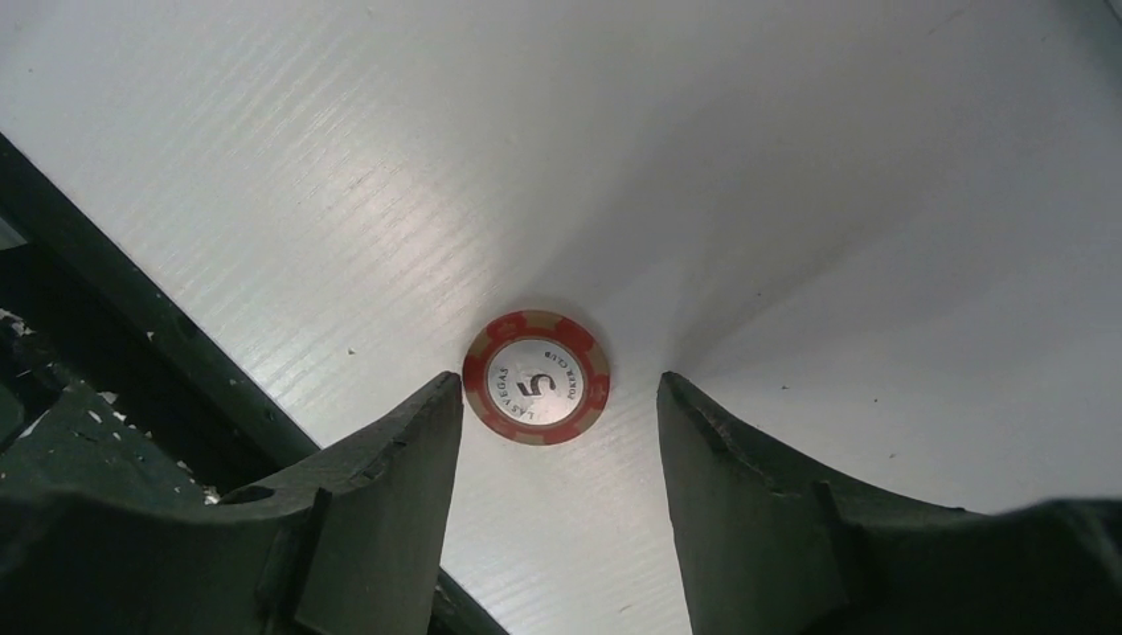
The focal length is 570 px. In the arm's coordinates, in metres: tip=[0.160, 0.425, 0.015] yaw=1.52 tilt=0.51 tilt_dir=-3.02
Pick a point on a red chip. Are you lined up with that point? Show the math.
Red chip: at (535, 363)
Going straight down, the gripper lands at: (561, 373)
Gap right in the picture: about -0.007 m
Gap up in the picture: about 0.003 m
Picture right, in the arm's axes = (cos(yaw), sin(yaw)) = (cos(1.52), sin(1.52)) = (0.051, 0.999)
Picture up, in the arm's axes = (-sin(yaw), cos(yaw)) = (-0.999, 0.051)
Move = gap right * picture right + gap up * picture up = -0.007 * (0.051, 0.999) + 0.003 * (-0.999, 0.051) = (-0.003, -0.007) m
Target = tip + move = (0.160, 0.425) + (-0.003, -0.007) = (0.157, 0.418) m
Length of the move = sqrt((-0.003)^2 + (-0.007)^2) = 0.008 m
Lined up (within 0.02 m)? 0.008 < 0.02, so yes
